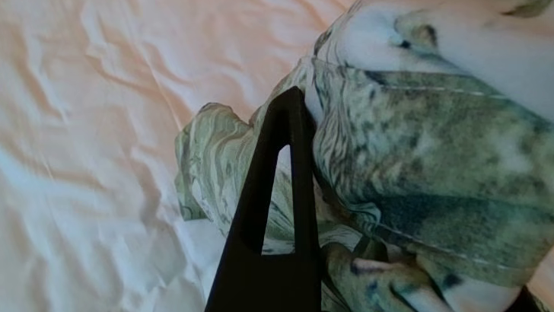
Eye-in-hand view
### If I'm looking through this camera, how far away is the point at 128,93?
53.3 cm

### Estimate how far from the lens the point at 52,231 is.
48.2 cm

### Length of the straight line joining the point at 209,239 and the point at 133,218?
7.8 cm

